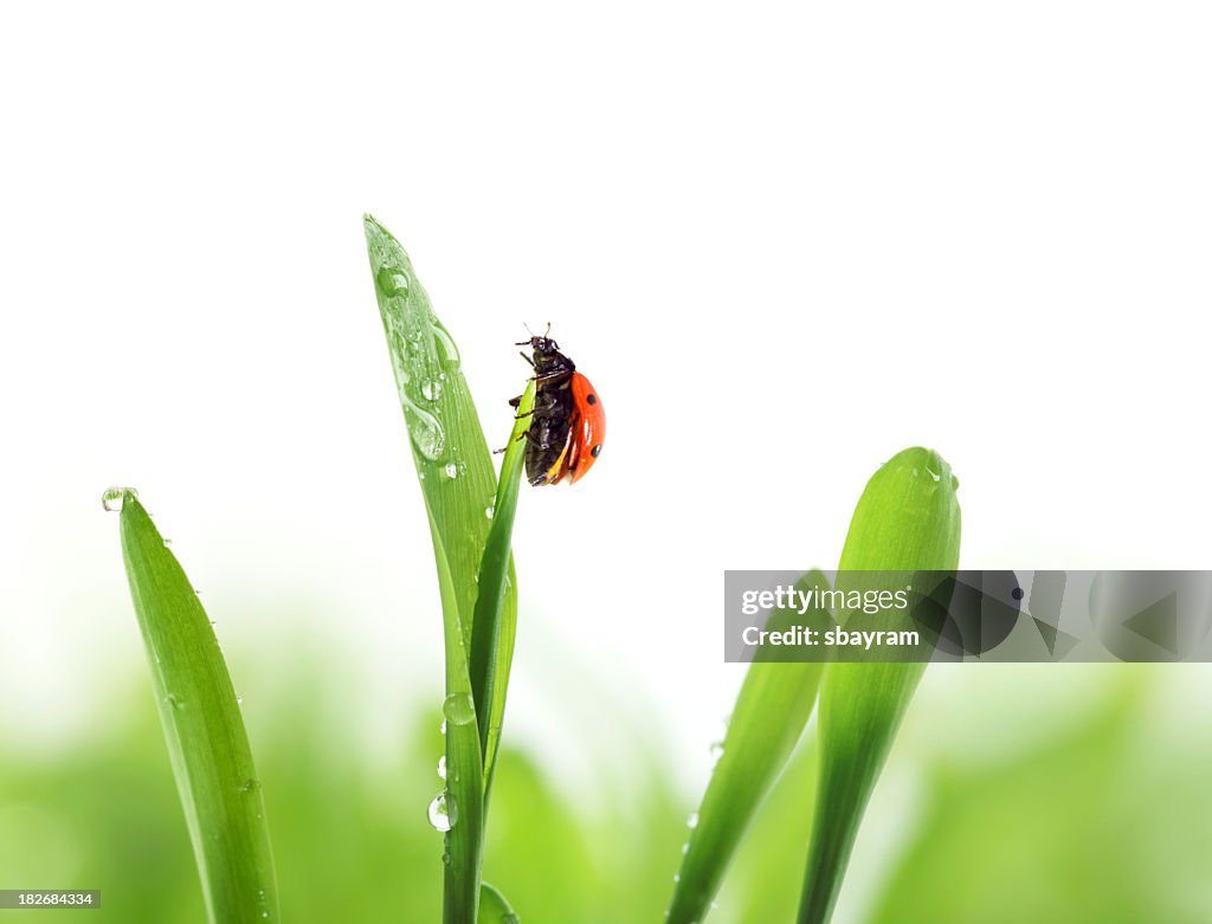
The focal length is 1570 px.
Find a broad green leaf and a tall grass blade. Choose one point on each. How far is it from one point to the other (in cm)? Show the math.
Broad green leaf: at (440, 422), depth ≈ 7.7 cm
Tall grass blade: at (497, 592), depth ≈ 7.5 cm
Difference in the image plane ≈ 0.9 cm
Depth difference = 7.7 − 7.5 = 0.2 cm
Straight-line distance = √(difference in the image plane² + depth difference²) = √(0.9² + 0.2²) = 0.9 cm
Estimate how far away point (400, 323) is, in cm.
7.6
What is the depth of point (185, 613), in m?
0.08
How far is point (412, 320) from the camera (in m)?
0.08
